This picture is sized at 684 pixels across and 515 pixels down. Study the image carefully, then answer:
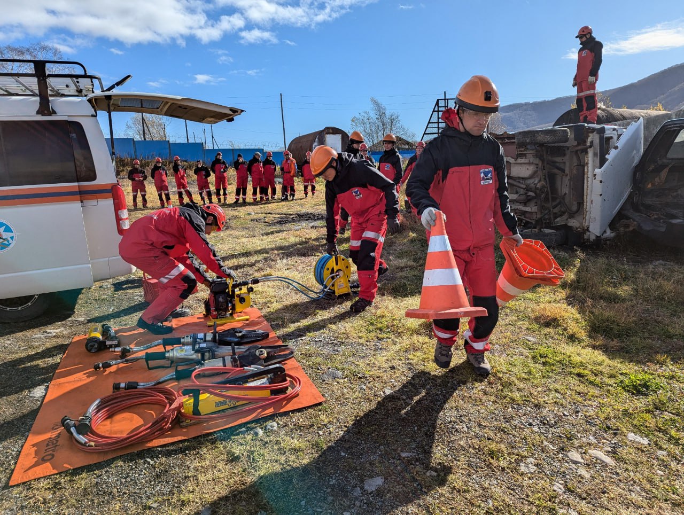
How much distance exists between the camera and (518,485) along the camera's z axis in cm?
230

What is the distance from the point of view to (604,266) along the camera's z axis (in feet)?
18.8

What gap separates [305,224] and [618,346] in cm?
889

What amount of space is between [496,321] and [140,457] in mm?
2759

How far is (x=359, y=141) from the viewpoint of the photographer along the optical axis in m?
10.4

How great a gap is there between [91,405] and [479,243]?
10.2 ft

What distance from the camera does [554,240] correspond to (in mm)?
6867

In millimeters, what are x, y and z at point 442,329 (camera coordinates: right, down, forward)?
(804, 581, 3299)

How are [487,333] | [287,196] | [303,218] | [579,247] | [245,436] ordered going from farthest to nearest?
1. [287,196]
2. [303,218]
3. [579,247]
4. [487,333]
5. [245,436]

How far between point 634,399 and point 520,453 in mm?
1172

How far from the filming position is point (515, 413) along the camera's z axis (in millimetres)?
2928

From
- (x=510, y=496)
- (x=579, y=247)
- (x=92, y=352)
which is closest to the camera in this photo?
(x=510, y=496)

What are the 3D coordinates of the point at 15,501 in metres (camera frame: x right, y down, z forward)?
(-1.83, 1.38, 2.31)

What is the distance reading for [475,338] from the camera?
11.2ft

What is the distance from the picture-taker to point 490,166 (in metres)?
3.21

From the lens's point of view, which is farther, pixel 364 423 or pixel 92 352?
pixel 92 352

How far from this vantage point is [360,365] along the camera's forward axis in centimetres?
372

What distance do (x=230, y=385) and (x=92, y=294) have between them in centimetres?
427

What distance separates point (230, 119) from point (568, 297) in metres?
4.92

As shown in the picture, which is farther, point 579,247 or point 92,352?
point 579,247

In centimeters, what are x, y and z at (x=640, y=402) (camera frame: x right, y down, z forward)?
(217, 106, 299)

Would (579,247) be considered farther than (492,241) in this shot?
Yes

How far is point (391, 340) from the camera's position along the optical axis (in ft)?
13.8
